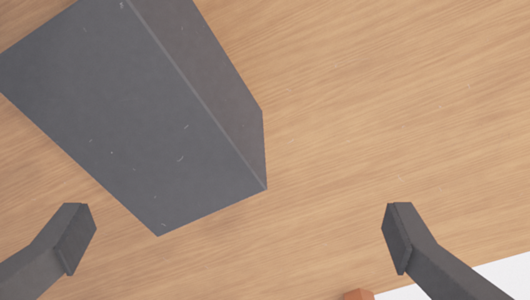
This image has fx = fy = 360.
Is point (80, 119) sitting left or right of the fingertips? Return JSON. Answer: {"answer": "left"}
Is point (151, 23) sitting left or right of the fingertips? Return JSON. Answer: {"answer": "left"}
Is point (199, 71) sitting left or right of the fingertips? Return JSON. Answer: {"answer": "left"}
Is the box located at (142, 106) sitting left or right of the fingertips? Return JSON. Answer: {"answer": "left"}
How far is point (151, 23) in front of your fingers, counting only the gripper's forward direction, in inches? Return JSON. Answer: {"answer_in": 0.8}
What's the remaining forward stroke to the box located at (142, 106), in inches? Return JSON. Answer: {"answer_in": 0.7}
